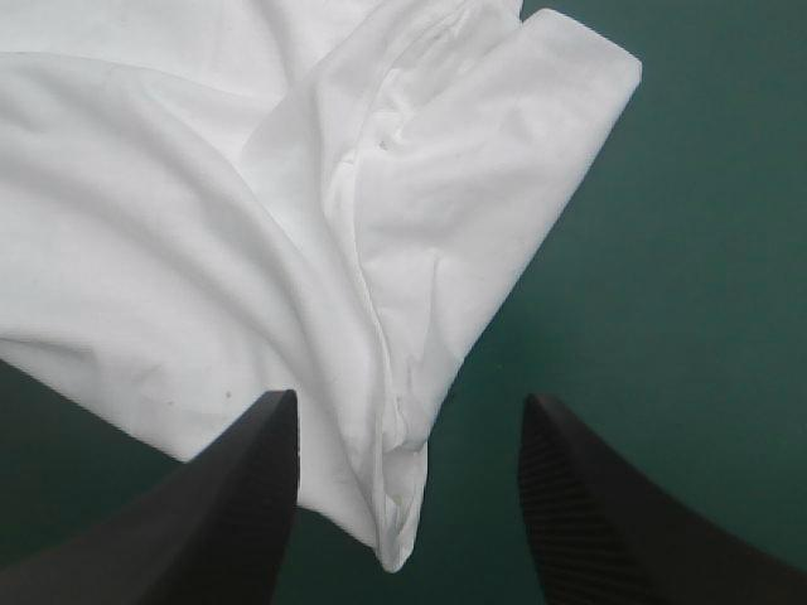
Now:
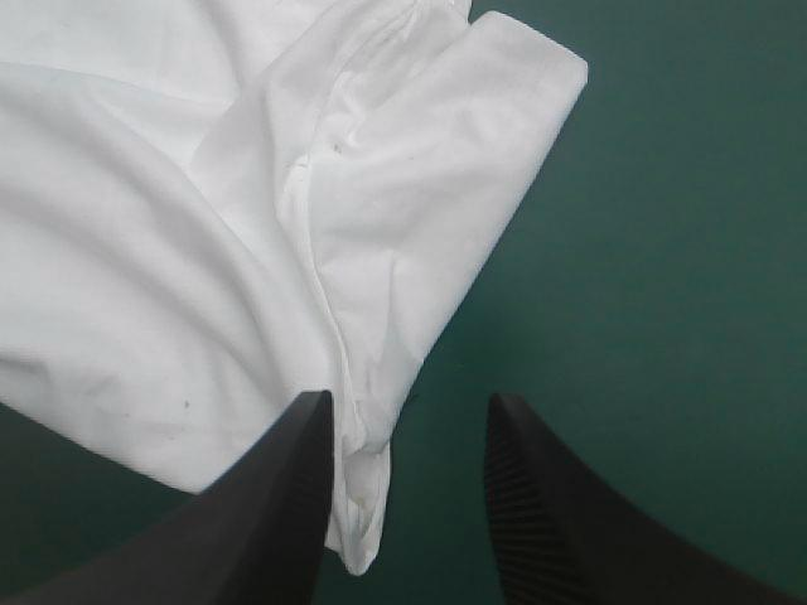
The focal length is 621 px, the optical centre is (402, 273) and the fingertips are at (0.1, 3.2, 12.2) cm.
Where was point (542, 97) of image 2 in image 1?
[593, 96]
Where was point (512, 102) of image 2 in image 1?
[562, 102]
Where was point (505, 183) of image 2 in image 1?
[552, 183]
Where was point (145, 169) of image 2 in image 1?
[195, 162]
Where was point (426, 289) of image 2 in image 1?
[468, 288]
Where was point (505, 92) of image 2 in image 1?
[555, 91]
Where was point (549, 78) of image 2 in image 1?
[601, 77]
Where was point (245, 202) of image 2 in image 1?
[291, 197]
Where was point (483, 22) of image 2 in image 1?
[535, 19]
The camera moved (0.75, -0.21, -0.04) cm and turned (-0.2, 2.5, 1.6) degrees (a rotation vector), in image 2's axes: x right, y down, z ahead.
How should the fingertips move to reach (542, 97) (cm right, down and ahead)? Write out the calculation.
In image 1: (593, 96)
Lens distortion: small
Without the rotation = (593, 96) rotated by (0.2, -2.5, -1.6) degrees = (559, 91)
Disparity in x = 559 − 542 = 17 px
Pixels from centre = 559 − 402 = 157 px
Depth = (focal length × move right − pixels from centre × move ahead) / disparity = (621 × 0.75 − 157 × (-0.04)) / 17 = (465.75 − (-6.28)) / 17 = 472.03 / 17 = 27.8 cm
Right of the camera = (x − centre x) × depth / focal length = (542 − 402) × 27.8 / 621 = 6.3 cm
Down from the camera = (y − centre y) × depth / focal length = (97 − 273) × 27.8 / 621 = -7.9 cm
From the fingertips = (right, down, depth) − fingertips = (6.3, -7.9, 27.8) − (0.1, 3.2, 12.2) = (6.2, -11.1, 15.6) cm
Between the fingers? no
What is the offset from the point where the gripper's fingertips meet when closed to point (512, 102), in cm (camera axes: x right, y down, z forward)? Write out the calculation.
In image 1: (562, 102)
Lens distortion: small
Without the rotation = (562, 102) rotated by (0.2, -2.5, -1.6) degrees = (529, 97)
Disparity in x = 529 − 512 = 17 px
Pixels from centre = 529 − 402 = 127 px
Depth = (focal length × move right − pixels from centre × move ahead) / disparity = (621 × 0.75 − 127 × (-0.04)) / 17 = (465.75 − (-5.08)) / 17 = 470.83 / 17 = 27.7 cm
Right of the camera = (x − centre x) × depth / focal length = (512 − 402) × 27.7 / 621 = 4.9 cm
Down from the camera = (y − centre y) × depth / focal length = (102 − 273) × 27.7 / 621 = -7.6 cm
From the fingertips = (right, down, depth) − fingertips = (4.9, -7.6, 27.7) − (0.1, 3.2, 12.2) = (4.8, -10.8, 15.5) cm
Between the fingers? no
